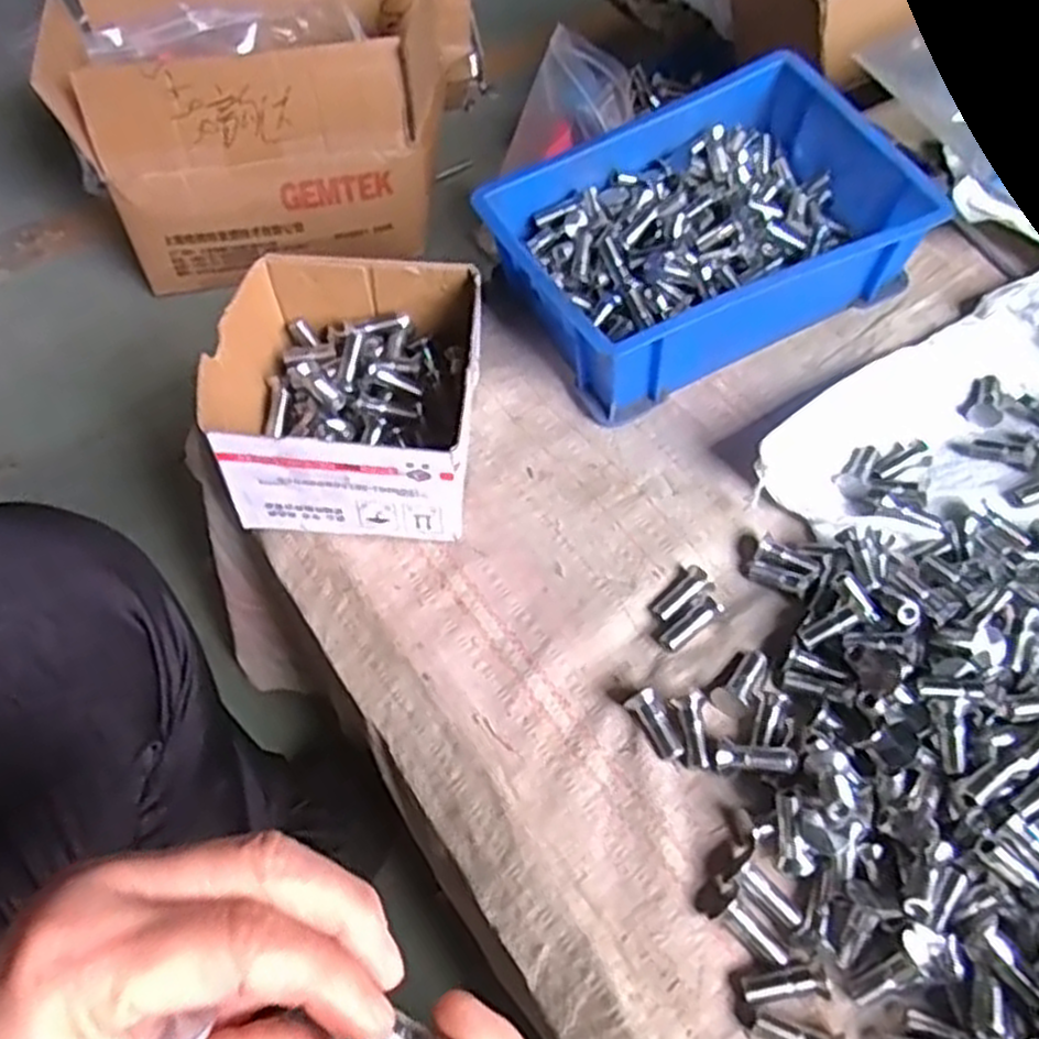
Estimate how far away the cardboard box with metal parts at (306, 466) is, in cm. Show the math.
Endpoints: (337, 257), (337, 534)
True size ≈ 16.0 cm
Size in pixels = 534 - 257 = 277 px
Focal length ≈ 870 px
Distance = focal length * true size / size in pixels = 870 * 16.0 / 277 = 50.3 cm
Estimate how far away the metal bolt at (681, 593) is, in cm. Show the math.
Endpoints: (651, 614), (705, 572)
True size ≈ 3.8 cm
Size in pixels = sqrt((705 - 651)^2 + (614 - 572)^2) = 68 px
Distance = focal length * true size / size in pixels = 870 * 3.8 / 68 = 48.6 cm
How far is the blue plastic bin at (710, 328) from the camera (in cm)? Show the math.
Endpoints: (535, 313), (894, 145)
True size ≈ 26.3 cm
Size in pixels = sqrt((894 - 535)^2 + (313 - 145)^2) = 396 px
Distance = focal length * true size / size in pixels = 870 * 26.3 / 396 = 57.8 cm
